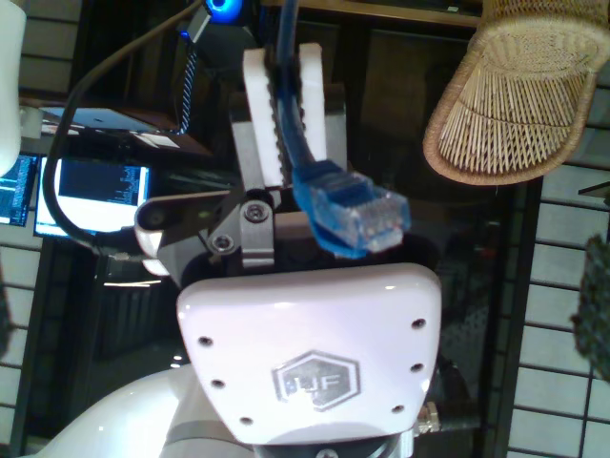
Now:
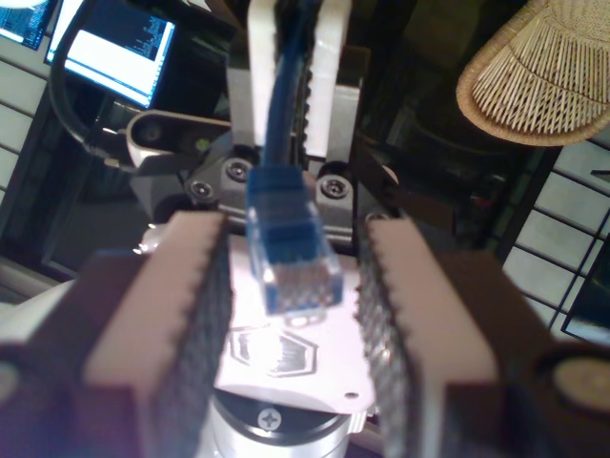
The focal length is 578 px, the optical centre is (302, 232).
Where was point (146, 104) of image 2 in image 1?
hidden
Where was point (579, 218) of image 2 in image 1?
[583, 240]
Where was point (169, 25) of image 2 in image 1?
[143, 169]
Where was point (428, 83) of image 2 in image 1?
[398, 155]
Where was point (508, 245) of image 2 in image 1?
[524, 284]
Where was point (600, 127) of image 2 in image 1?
[571, 148]
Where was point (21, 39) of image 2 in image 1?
[8, 220]
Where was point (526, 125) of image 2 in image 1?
[501, 166]
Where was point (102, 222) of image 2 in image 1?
[122, 374]
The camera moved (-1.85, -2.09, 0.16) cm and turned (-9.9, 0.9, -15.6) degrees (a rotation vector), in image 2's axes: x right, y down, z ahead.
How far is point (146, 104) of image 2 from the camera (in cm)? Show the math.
Match in image 1: hidden, so can't triangulate
Depth ≈ 218.7 cm
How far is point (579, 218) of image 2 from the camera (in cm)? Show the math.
Match in image 1: (583, 240)
Lens distortion: small
With the camera's turn undone = (583, 240) rotated by (9.9, -0.9, 15.6) degrees = (573, 215)
Disparity in x = 573 − 579 = -6 px, too small to triangulate
Depth ≈ 231.2 cm
